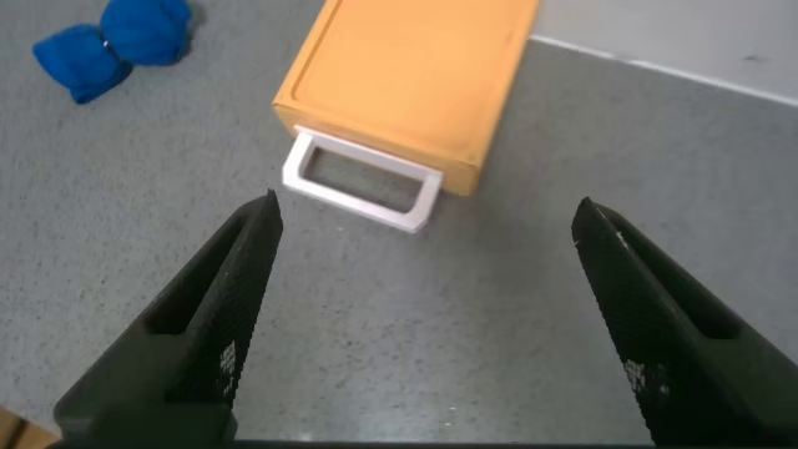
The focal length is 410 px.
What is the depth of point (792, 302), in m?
0.357
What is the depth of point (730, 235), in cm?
37.7
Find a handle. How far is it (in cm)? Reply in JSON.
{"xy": [408, 222], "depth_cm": 36.2}
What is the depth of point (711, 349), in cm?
7.3
